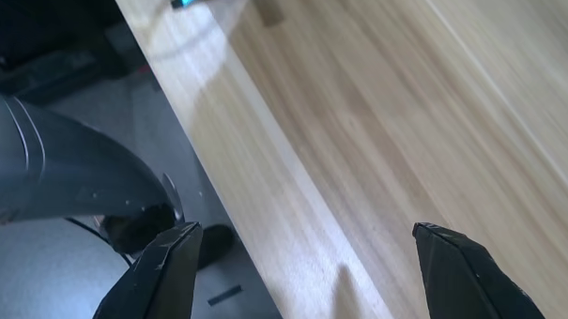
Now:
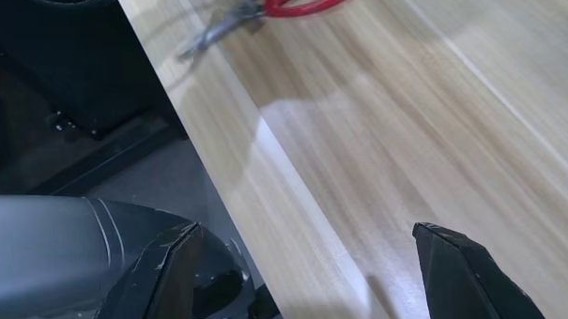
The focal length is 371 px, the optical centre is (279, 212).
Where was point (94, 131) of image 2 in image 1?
[2, 59]
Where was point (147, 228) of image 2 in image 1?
[73, 138]
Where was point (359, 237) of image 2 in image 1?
[303, 133]
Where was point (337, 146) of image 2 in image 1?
[286, 46]
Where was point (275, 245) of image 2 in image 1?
[219, 137]
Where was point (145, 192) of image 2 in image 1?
hidden
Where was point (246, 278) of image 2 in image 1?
[178, 217]
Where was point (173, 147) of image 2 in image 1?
[101, 88]
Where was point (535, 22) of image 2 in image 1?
out of view
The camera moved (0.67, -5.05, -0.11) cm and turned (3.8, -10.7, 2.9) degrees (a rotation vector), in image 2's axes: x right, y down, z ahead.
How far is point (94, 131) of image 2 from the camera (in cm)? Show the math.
Match in image 1: (2, 59)
Lens distortion: small
Without the rotation = (2, 59) rotated by (-3.8, 10.7, -2.9) degrees = (97, 112)
Parallax in y = 112 - 131 = -19 px
Pixels from centre = 112 - 212 = -100 px
Depth = (focal length * move down - pixels from centre * move ahead) / parallax = (371 * (-5.05) - (-100) * (-0.11)) / (-19) = (-1873.55 - 11) / (-19) = -1884.55 / (-19) = 99.2 cm
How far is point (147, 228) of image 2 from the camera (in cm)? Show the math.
Match in image 1: (73, 138)
Lens distortion: small
Without the rotation = (73, 138) rotated by (-3.8, 10.7, -2.9) degrees = (155, 176)
Parallax in y = 176 - 228 = -52 px
Pixels from centre = 176 - 212 = -36 px
Depth = (focal length * move down - pixels from centre * move ahead) / parallax = (371 * (-5.05) - (-36) * (-0.11)) / (-52) = (-1873.55 - 3.96) / (-52) = -1877.51 / (-52) = 36.1 cm
